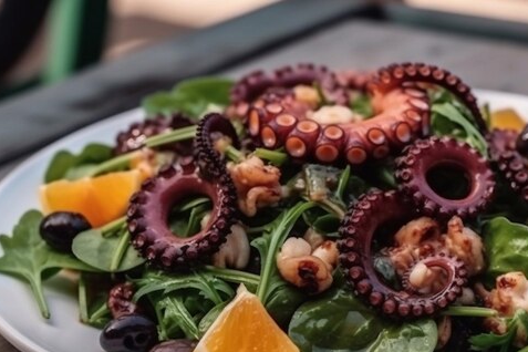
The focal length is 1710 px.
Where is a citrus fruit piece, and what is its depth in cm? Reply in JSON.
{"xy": [249, 348], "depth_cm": 68.5}
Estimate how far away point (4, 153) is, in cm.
102.0
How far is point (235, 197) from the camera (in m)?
0.753
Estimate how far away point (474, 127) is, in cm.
81.5
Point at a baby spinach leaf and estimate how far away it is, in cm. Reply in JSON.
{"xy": [356, 345], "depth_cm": 70.8}
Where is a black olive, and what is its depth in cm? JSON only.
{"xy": [128, 335], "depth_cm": 70.3}
